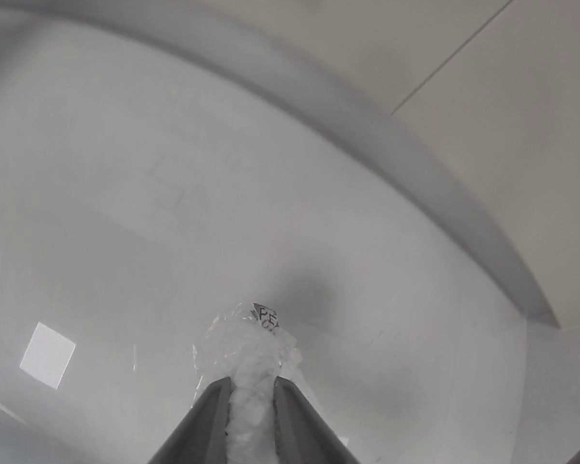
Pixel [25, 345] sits 12 centimetres from the camera.
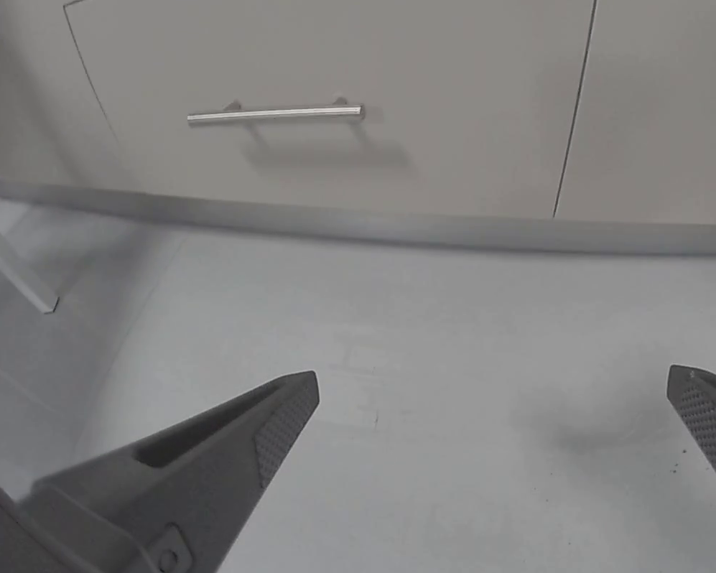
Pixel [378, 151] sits 29 centimetres from the camera.
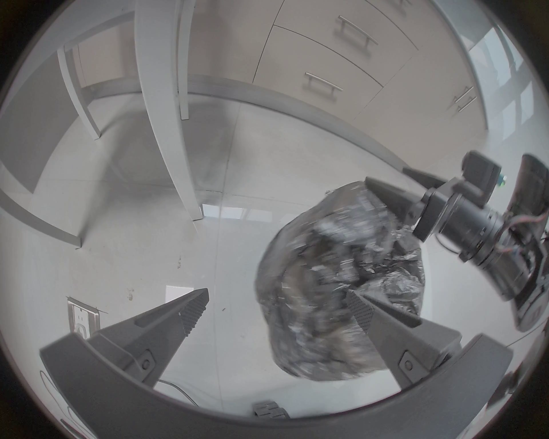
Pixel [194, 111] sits 43 centimetres from the camera.
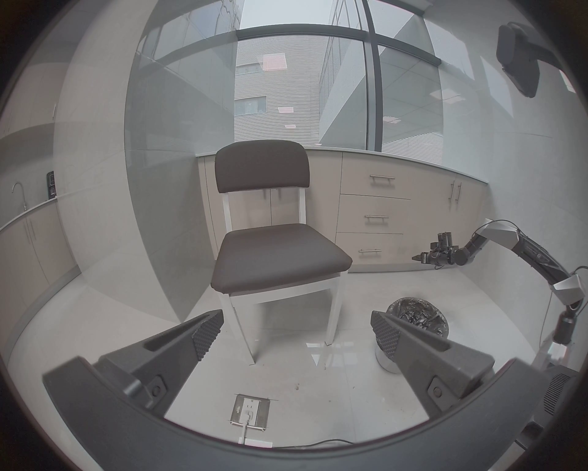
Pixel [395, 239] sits 91 centimetres from the camera.
